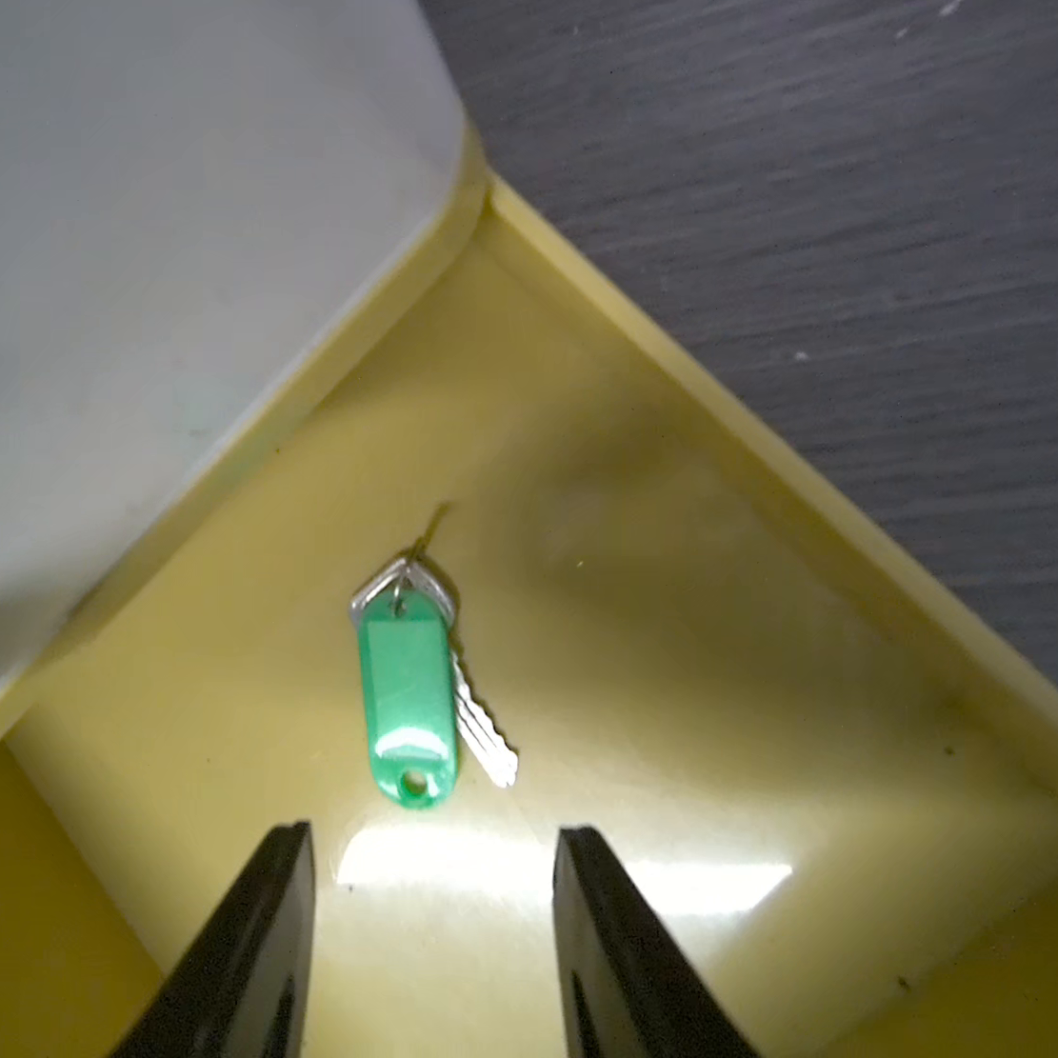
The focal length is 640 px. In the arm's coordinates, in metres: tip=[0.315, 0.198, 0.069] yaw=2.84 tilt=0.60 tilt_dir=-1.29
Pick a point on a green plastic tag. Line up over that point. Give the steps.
Green plastic tag: pixel (404, 643)
Spot straight below the gripper: (534, 736)
Offset right in the image: about -0.029 m
Offset up in the image: about 0.019 m
Image right, in the arm's axes = (cos(yaw), sin(yaw)) = (cos(2.84), sin(2.84)) = (-0.955, 0.297)
Image up, in the arm's axes = (-sin(yaw), cos(yaw)) = (-0.297, -0.955)
Move = offset right * image right + offset up * image up = -0.029 * (-0.955, 0.297) + 0.019 * (-0.297, -0.955) = (0.022, -0.027) m
Goal = tip + move = (0.315, 0.198) + (0.022, -0.027) = (0.337, 0.171) m
Length of the move = sqrt(0.022^2 + (-0.027)^2) = 0.035 m
Lined up before the move (within 0.02 m)? 0.035 >= 0.02, so no
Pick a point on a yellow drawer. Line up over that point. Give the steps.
Yellow drawer: pixel (918, 873)
Spot straight below the gripper: (534, 736)
Offset right in the image: about 0.074 m
Offset up in the image: about -0.017 m
Image right, in the arm's axes = (cos(yaw), sin(yaw)) = (cos(2.84), sin(2.84)) = (-0.955, 0.297)
Image up, in the arm's axes = (-sin(yaw), cos(yaw)) = (-0.297, -0.955)
Move = offset right * image right + offset up * image up = 0.074 * (-0.955, 0.297) + (-0.017) * (-0.297, -0.955) = (-0.066, 0.038) m
Goal = tip + move = (0.315, 0.198) + (-0.066, 0.038) = (0.249, 0.236) m
Length of the move = sqrt((-0.066)^2 + 0.038^2) = 0.076 m
Lined up before the move (within 0.02 m)? 0.076 >= 0.02, so no
